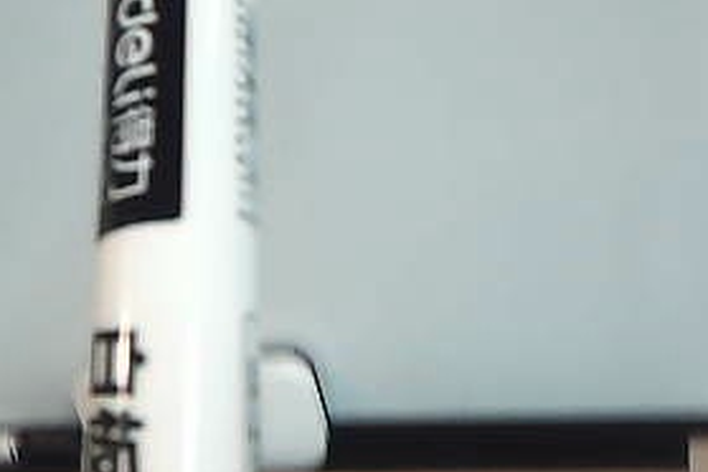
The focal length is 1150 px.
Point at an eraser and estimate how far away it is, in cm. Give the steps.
Position in the image: (293, 402)
Opposite edges: (293, 348), (293, 470)
Size in the image = 470 - 348 = 122 px
Real size: about 6.2 cm
Distance from the camera = focal length * real size / size in the image = 1150 * 6.2 / 122 = 58.4 cm
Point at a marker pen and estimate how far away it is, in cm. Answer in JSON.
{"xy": [166, 333], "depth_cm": 9.6}
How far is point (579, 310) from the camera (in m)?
0.512
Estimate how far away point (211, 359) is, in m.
0.096
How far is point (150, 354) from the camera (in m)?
0.095
